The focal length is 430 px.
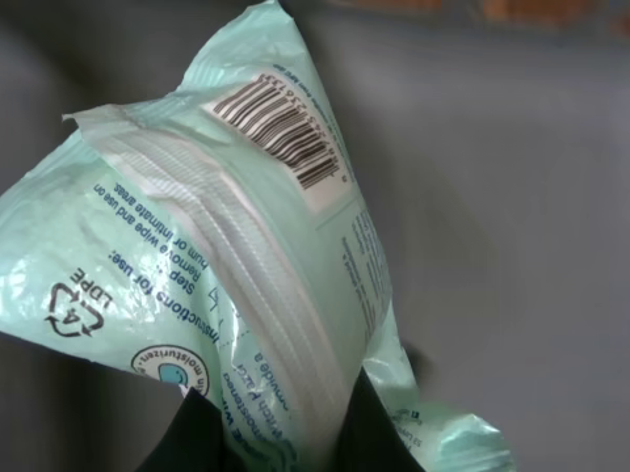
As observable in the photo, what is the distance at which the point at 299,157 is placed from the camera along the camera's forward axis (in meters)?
0.088

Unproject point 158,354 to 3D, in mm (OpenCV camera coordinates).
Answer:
(-28, 21, 74)

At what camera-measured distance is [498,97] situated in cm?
16.5

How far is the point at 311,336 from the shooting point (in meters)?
0.074

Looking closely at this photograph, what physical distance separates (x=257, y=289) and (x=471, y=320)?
11.4cm

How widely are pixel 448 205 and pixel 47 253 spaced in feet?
0.426

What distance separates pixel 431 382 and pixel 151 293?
0.117 meters

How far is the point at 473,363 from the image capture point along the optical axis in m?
0.161

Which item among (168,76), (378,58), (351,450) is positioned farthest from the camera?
(378,58)

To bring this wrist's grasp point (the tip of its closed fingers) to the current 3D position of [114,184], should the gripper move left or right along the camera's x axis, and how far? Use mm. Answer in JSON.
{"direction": "left", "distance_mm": 28}

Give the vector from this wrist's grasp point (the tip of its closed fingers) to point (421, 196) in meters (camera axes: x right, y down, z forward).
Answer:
(0.048, -0.048, 0.062)

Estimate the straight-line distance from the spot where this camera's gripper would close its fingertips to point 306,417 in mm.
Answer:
28

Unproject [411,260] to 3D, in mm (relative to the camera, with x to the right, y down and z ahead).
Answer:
(34, 9, 156)

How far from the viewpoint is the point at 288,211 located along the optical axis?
3.14 inches

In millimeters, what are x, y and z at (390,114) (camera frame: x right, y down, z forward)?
(26, -43, 154)

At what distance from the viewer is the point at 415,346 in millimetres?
156

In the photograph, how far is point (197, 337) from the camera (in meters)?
0.073

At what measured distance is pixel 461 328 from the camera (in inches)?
6.32

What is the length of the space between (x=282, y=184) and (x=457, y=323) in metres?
0.106

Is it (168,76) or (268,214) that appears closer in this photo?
(268,214)

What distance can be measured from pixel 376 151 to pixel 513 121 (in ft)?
0.185

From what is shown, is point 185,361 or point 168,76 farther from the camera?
point 168,76

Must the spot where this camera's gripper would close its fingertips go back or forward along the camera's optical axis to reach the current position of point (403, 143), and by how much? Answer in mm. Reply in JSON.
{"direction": "forward", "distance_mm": 60}

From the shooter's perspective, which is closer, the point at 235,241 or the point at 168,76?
the point at 235,241

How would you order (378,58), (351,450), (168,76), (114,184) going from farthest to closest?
1. (378,58)
2. (168,76)
3. (114,184)
4. (351,450)

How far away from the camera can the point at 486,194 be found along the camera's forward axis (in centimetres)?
16.4

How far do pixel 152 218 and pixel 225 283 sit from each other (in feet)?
0.063
